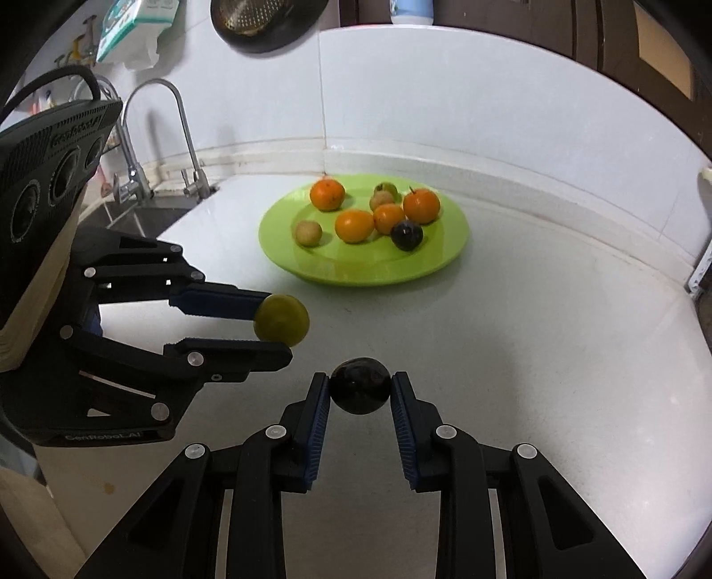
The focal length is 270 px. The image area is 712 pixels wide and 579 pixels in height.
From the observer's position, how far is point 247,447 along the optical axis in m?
0.07

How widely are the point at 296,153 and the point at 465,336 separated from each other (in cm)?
38.6

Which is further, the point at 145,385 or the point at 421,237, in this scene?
the point at 421,237

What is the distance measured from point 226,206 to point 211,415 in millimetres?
315

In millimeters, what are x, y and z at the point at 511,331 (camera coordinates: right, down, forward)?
(120, 20, 192)

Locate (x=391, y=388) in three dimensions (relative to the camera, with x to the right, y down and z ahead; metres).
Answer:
(0.014, 0.036, 0.117)

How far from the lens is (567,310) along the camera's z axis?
0.20m

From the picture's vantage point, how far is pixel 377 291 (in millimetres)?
226

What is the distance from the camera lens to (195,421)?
149 mm

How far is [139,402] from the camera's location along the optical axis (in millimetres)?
66

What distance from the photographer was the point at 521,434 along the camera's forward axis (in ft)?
0.45

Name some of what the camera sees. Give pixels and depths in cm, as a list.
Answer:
- lime green plate [445, 254]: 22.7 cm
- dark purple fruit [359, 385]: 11.2 cm
- curved faucet [188, 134]: 32.8 cm

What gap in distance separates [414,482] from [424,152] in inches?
15.23

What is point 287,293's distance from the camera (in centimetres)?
22.7

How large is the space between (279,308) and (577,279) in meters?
0.30

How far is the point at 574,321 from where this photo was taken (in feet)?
0.64

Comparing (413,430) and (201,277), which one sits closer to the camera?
(413,430)

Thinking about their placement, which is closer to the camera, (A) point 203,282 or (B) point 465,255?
(A) point 203,282
